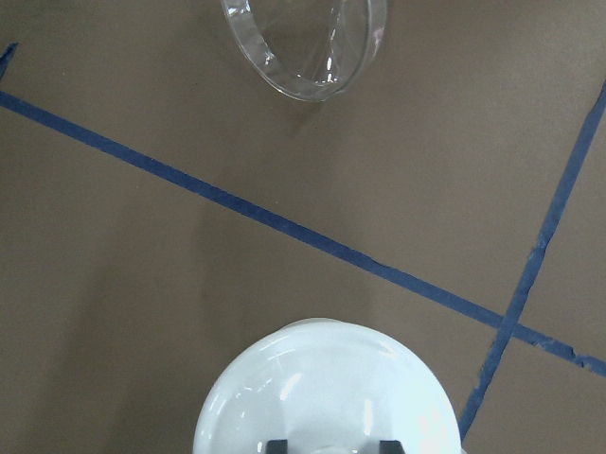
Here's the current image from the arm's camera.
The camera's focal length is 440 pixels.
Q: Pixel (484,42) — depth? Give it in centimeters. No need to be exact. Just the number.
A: 30
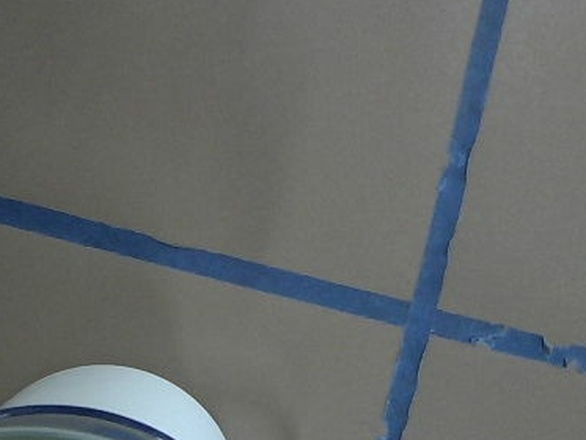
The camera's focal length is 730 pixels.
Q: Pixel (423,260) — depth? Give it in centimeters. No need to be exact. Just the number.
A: 27
